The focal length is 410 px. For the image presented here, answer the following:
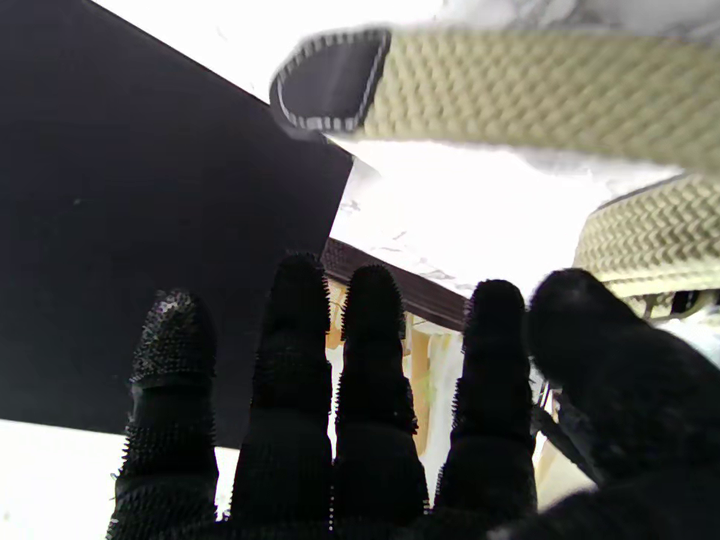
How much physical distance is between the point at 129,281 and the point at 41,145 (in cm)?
5.2

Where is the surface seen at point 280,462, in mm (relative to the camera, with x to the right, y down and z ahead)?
(-16, 39, 83)

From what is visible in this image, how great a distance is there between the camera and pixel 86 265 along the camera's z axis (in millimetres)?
141

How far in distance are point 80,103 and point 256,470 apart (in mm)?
134

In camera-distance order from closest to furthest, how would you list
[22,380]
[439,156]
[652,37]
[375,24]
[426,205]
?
[652,37] < [375,24] < [22,380] < [439,156] < [426,205]

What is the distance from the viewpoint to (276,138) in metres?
0.177

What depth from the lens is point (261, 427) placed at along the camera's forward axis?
0.293 ft

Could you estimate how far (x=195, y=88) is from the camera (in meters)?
0.158

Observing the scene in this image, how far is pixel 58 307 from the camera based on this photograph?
0.137 meters

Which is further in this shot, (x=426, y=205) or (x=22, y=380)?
(x=426, y=205)

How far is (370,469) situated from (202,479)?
0.132 ft

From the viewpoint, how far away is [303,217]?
0.186 meters

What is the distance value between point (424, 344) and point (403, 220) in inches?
38.03

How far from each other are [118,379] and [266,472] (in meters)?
0.096

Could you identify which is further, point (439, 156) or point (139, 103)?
point (439, 156)

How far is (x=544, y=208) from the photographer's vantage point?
0.195 metres

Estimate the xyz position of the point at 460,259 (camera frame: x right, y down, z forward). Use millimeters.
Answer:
(84, -9, 340)

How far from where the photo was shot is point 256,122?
0.172 metres

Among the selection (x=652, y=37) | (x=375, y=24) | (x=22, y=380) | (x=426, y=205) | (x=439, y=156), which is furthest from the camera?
(x=426, y=205)

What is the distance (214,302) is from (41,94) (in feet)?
0.295

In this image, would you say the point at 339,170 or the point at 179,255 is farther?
the point at 339,170

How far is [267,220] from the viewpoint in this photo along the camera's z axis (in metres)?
0.177

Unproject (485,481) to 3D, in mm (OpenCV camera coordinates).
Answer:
(29, 48, 93)
